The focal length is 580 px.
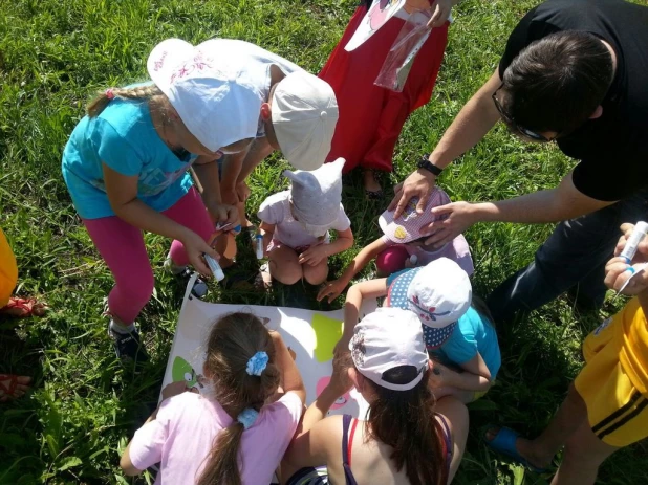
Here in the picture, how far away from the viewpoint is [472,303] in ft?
7.89

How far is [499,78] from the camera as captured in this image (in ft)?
7.15

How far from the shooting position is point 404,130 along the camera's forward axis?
3.33 meters

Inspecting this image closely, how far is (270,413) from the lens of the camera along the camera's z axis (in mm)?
1879

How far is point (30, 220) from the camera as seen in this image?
2719 millimetres

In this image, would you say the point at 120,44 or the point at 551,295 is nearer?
the point at 551,295

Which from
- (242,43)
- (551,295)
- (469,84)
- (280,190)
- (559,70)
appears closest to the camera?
(559,70)

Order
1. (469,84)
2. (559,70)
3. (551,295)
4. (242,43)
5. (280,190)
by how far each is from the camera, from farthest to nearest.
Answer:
(469,84)
(280,190)
(551,295)
(242,43)
(559,70)

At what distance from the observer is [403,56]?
2.54 m

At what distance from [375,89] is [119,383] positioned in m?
1.73

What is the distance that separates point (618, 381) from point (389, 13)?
1619mm

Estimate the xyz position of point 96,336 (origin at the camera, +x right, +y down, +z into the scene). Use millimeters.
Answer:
(-948, 394, 2434)

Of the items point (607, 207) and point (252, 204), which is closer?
point (607, 207)

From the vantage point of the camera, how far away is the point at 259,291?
2705 mm

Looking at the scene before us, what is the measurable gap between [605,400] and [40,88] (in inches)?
120

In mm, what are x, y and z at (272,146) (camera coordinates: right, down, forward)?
(-190, -353, 2135)

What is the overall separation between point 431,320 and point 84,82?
2.36m

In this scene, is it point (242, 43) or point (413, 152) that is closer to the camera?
point (242, 43)

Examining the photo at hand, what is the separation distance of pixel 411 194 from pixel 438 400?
86cm

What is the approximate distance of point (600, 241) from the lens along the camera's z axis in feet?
7.32

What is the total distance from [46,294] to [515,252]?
7.16 ft

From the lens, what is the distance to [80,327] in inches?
96.0

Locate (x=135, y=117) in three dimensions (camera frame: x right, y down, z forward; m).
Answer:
(-0.60, -0.39, 1.84)
